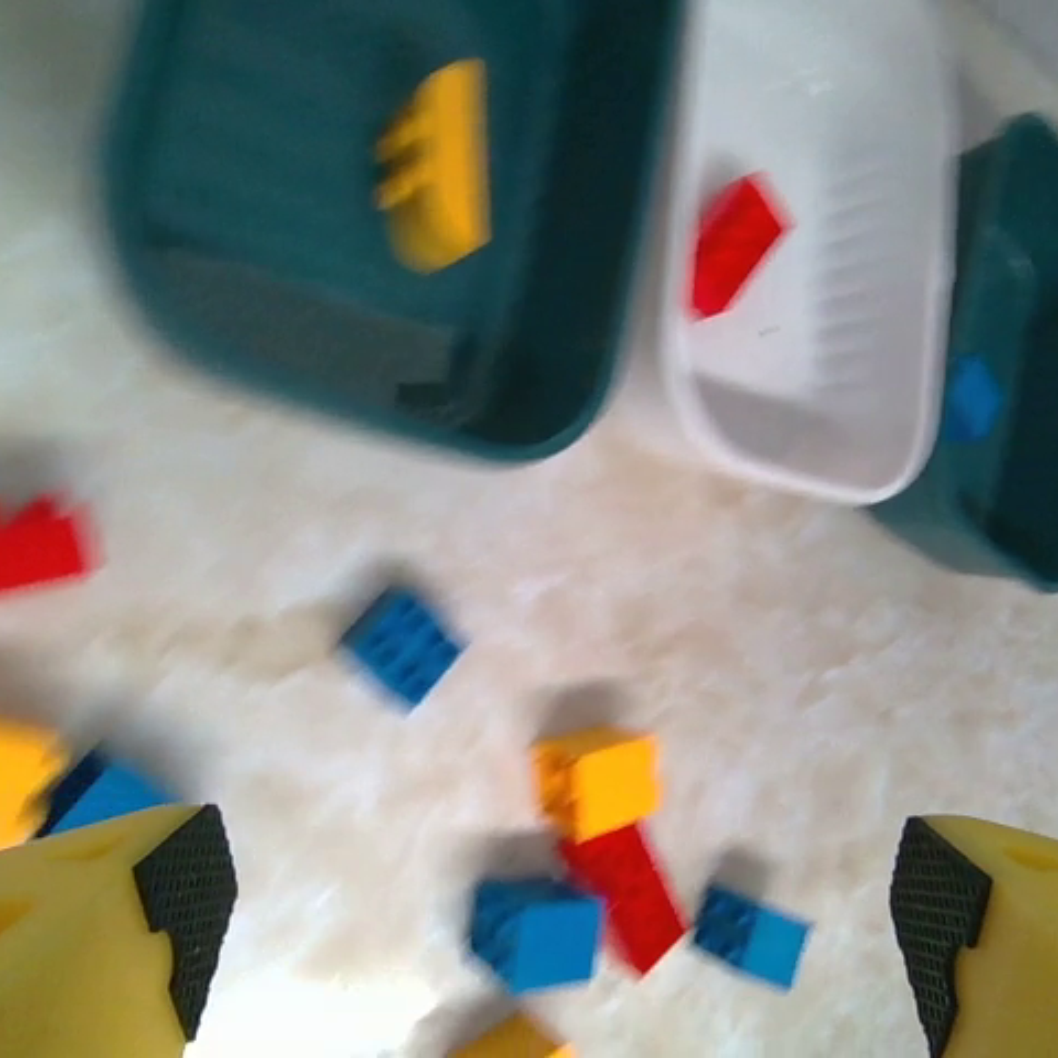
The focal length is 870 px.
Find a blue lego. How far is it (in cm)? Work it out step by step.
Position in the image: (538, 926)
Edge pixels: (470, 936), (600, 936)
Apparent span = 600 − 470 = 130 px
Physical span ≈ 4.9 cm
Depth = focal length × physical span / apparent span = 870 × 4.9 / 130 = 32.8 cm
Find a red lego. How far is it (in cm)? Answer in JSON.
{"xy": [743, 221], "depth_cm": 38.8}
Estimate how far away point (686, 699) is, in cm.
40.1
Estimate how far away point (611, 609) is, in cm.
37.7
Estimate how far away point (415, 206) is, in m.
0.30
